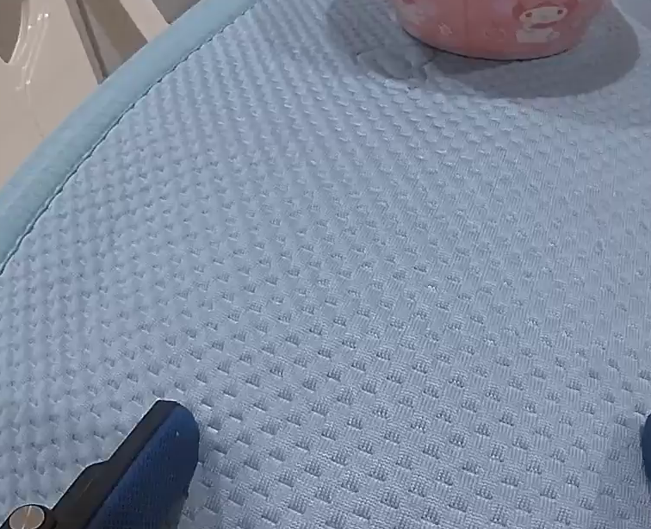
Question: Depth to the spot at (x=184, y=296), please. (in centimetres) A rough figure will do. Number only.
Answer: 13

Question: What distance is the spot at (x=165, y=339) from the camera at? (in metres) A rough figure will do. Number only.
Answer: 0.13

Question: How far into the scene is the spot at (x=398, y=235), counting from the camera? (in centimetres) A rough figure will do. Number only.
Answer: 14

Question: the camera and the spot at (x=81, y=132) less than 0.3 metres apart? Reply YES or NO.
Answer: YES.

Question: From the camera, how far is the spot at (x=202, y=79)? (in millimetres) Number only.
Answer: 193

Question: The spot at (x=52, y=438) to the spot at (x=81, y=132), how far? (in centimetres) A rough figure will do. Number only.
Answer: 12

